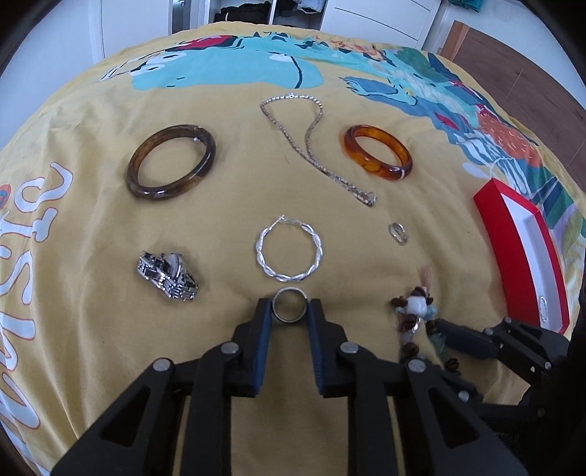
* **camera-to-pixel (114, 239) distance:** 4 in
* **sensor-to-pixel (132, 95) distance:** 8 in
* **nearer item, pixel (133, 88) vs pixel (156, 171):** Pixel (156, 171)
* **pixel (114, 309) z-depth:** 4 in
